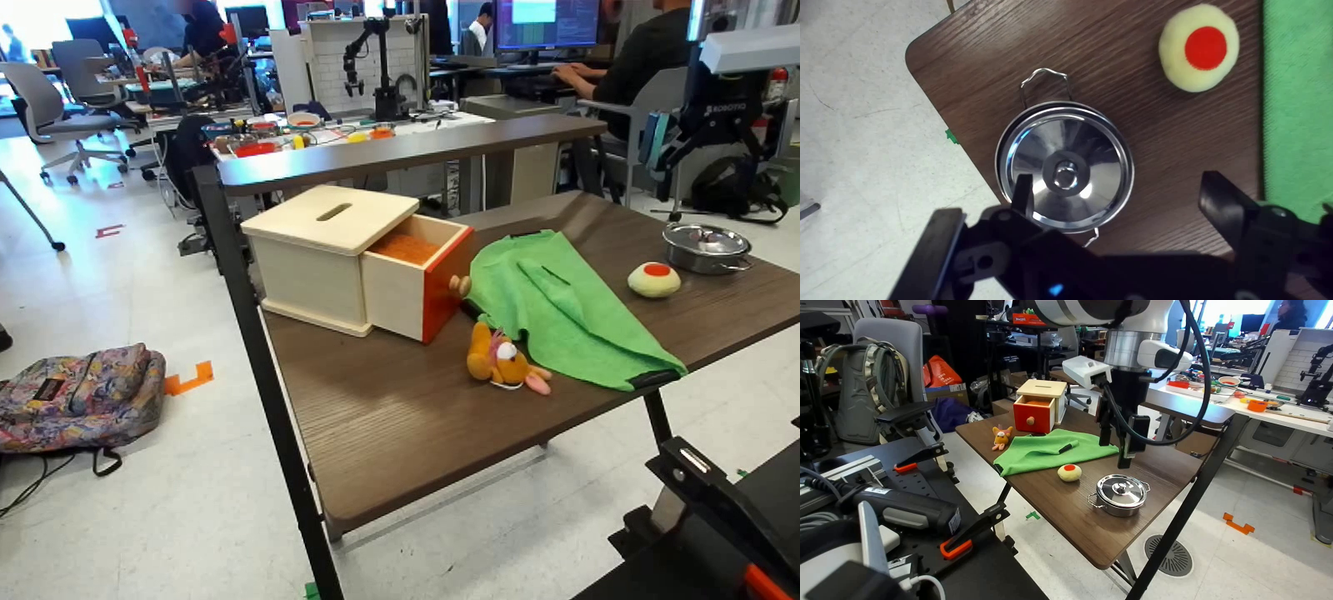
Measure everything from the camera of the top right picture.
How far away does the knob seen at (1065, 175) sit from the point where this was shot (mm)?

Approximately 215 mm.

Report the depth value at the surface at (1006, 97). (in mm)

Approximately 244 mm.

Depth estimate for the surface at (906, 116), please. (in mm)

Approximately 969 mm.

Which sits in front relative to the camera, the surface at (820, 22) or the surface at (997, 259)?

The surface at (997, 259).

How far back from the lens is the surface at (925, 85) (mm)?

Approximately 246 mm.

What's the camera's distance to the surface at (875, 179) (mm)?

Approximately 1046 mm.

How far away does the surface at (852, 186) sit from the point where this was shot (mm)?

Approximately 1063 mm.

